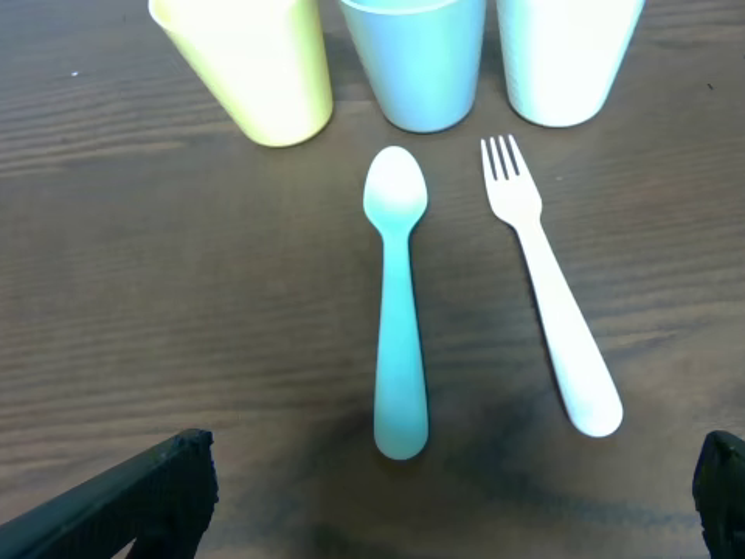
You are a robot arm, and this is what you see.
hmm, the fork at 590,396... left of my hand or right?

Right

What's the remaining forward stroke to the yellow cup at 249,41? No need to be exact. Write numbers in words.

Eighteen centimetres

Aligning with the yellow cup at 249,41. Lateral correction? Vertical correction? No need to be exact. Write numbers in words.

Left nine centimetres and up seven centimetres

